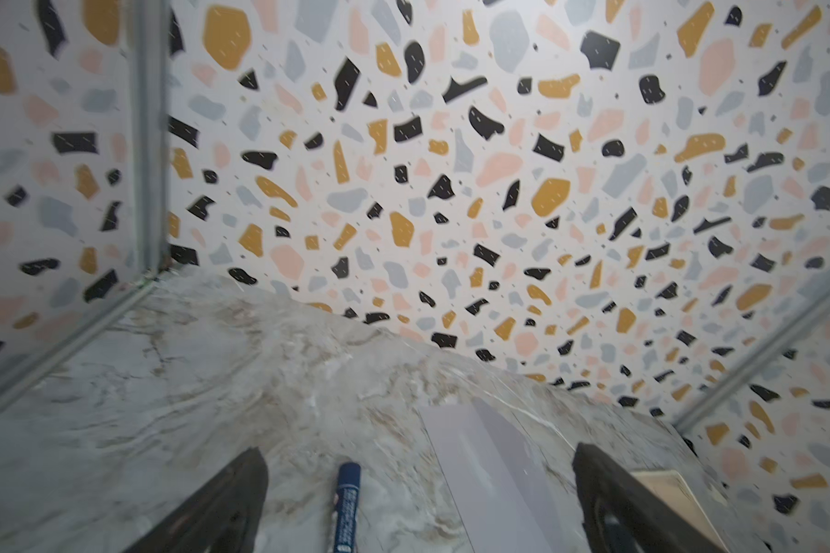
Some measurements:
L/R of the blue-and-white glue stick at <349, 473> w.r.t. gripper = Left
the blue-and-white glue stick at <349, 473> above/below tool axis (wrist cam) = Down 23.4 cm
fingers to the blue-and-white glue stick at <349, 473> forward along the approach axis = 16.2 cm
